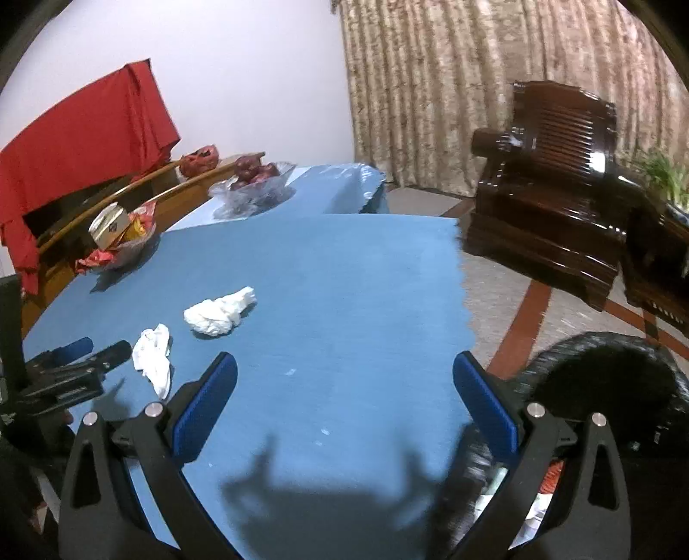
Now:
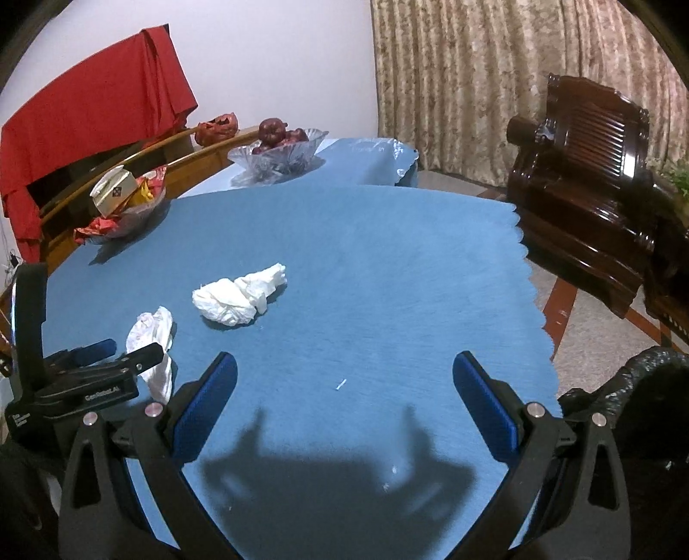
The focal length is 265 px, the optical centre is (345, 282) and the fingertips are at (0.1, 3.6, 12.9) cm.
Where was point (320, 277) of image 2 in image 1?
[284, 293]
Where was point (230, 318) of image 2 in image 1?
[213, 329]
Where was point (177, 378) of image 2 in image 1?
[174, 379]
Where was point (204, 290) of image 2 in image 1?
[192, 309]
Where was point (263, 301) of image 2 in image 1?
[237, 316]
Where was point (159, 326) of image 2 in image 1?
[159, 339]
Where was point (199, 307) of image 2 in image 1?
[189, 322]
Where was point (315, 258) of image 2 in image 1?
[280, 278]
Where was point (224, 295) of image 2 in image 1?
[207, 312]
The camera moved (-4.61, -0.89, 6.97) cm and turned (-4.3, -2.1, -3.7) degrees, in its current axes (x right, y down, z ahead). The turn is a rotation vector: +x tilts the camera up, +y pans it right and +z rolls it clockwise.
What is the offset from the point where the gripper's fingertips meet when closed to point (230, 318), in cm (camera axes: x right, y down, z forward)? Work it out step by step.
Match in image 1: (213, 329)
Lens distortion: too large to triangulate
Estimated depth ≈ 23.4 cm
Right of the camera ≈ -11.0 cm
Down from the camera ≈ 3.4 cm
Offset = (right, down, depth) - fingertips = (-11.0, 3.4, 23.4) - (0.1, 3.6, 12.9) = (-11.1, -0.2, 10.5) cm
Between the fingers? no
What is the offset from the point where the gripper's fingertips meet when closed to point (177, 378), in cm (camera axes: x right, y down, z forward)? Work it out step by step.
Match in image 1: (174, 379)
Lens distortion: large, but it has little effect on this depth
Without the rotation = (174, 379) rotated by (4.3, 2.1, 3.7) degrees = (186, 345)
Shift in y = 345 - 378 = -33 px
Pixels from centre = 345 - 282 = 63 px
Depth = (focal length · move down - pixels from centre · move ahead) / shift = (265 · (-0.89) - 63 · 6.97) / (-33) = (-235.85 - 439.11) / (-33) = -674.96 / (-33) = 20.5 cm
Right of the camera ≈ -16.3 cm
Down from the camera ≈ 9.3 cm
Offset = (right, down, depth) - fingertips = (-16.3, 9.3, 20.5) - (0.1, 3.6, 12.9) = (-16.4, 5.7, 7.6) cm
Between the fingers? no
